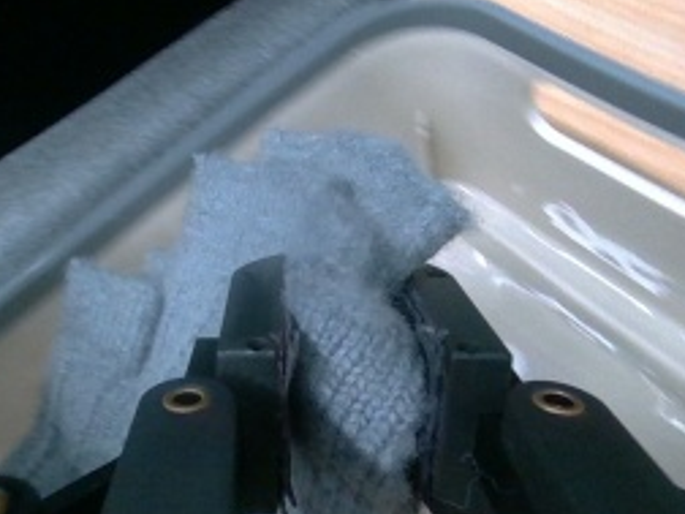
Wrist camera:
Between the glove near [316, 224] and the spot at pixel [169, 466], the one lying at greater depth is the glove near [316, 224].
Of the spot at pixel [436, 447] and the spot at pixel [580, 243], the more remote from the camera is the spot at pixel [580, 243].
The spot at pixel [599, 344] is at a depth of 21.8 centimetres.
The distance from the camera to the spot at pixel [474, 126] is 22.8 centimetres.
